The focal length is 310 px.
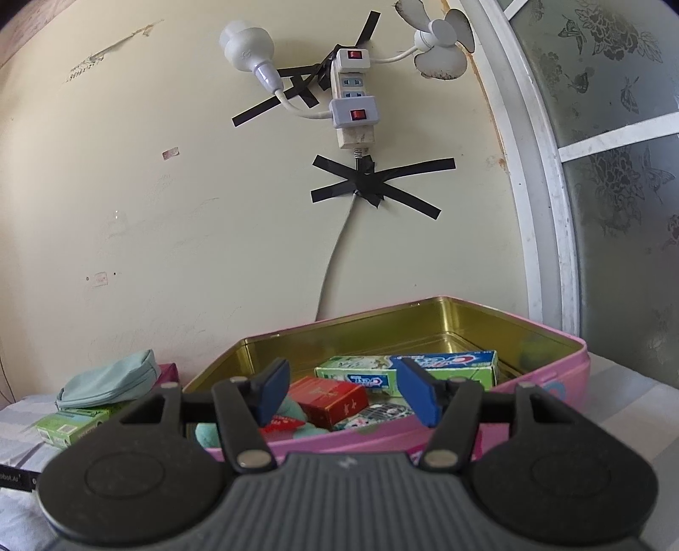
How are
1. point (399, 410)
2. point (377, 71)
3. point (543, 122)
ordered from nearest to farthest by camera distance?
point (399, 410) < point (543, 122) < point (377, 71)

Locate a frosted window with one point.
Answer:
(615, 170)

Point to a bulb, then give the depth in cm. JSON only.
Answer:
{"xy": [251, 49], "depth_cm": 35.7}

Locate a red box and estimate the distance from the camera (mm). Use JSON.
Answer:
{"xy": [333, 401], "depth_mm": 286}

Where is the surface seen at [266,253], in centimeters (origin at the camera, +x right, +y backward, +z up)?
(-12.5, -47.5, 5.9)

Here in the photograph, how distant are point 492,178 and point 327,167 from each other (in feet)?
0.93

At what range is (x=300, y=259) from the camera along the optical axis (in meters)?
0.48

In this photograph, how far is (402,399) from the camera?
307 millimetres

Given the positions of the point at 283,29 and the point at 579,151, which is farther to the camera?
the point at 283,29

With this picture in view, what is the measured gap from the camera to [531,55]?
0.35 meters

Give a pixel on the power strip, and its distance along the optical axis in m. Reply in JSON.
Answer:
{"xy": [354, 98], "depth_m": 0.386}

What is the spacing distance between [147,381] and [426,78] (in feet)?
2.18

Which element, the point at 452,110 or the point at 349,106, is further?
the point at 452,110

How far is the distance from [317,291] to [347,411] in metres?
0.23

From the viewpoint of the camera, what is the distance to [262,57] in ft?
1.21

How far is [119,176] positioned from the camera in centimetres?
43.6

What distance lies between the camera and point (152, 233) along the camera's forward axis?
45.7 cm

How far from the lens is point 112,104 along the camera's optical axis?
410 millimetres

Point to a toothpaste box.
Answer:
[460, 370]

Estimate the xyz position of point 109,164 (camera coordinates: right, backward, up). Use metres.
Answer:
(-0.446, -0.430, 0.239)

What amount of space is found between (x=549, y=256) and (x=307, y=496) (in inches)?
21.73

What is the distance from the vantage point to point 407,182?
475 mm
